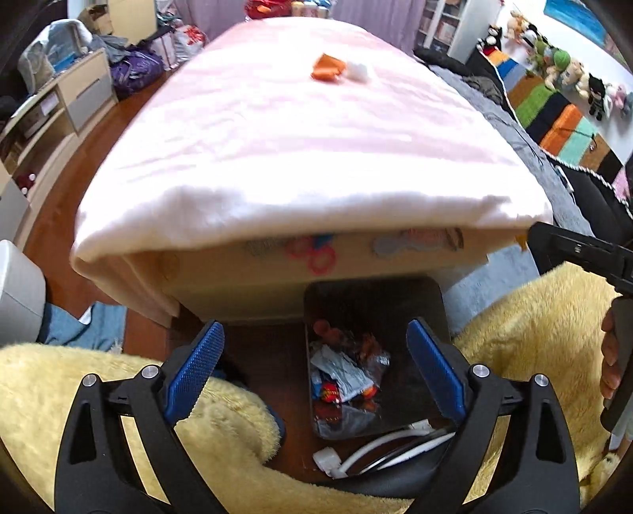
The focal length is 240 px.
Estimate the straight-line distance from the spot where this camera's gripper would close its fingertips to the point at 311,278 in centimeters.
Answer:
16.6

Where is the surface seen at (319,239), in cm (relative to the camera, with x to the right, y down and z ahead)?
(0.3, -1.9, 31.8)

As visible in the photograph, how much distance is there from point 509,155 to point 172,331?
27.47 inches

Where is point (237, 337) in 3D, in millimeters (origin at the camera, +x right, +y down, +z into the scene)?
(-162, 168, 460)

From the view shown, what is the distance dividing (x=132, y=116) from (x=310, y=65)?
1267mm

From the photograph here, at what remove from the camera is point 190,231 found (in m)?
0.144

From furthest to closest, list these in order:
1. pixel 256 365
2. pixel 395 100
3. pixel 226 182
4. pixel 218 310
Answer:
pixel 256 365
pixel 218 310
pixel 395 100
pixel 226 182

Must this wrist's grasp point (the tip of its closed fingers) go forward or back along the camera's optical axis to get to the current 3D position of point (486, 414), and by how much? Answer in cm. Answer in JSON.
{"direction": "back", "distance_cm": 8.5}

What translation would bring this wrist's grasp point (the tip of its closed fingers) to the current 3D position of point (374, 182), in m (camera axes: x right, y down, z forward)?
(0.042, -0.087, 0.035)

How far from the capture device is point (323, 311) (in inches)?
16.92

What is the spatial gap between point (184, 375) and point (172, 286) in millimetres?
246

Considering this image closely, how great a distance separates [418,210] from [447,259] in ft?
0.674

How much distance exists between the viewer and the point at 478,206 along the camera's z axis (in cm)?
18.3

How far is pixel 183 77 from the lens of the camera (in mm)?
253

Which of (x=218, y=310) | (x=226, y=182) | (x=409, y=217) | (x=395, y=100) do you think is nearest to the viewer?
(x=226, y=182)

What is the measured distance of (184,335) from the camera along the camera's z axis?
44.5 cm

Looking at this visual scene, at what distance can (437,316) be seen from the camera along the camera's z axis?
292 mm

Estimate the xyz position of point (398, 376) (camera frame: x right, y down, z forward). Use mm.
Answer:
(154, 231, 401)

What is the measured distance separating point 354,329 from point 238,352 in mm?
237

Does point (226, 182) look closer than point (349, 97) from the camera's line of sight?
Yes

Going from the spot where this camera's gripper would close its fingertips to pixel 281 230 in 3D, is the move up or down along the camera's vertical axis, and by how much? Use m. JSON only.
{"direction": "up", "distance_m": 0.051}

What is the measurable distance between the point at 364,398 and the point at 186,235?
1.394ft

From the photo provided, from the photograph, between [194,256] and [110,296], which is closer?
[110,296]

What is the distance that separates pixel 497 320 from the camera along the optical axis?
0.296 metres

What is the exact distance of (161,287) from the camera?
26.9 centimetres

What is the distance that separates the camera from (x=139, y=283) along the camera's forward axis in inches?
9.02

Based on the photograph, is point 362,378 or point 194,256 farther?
point 362,378
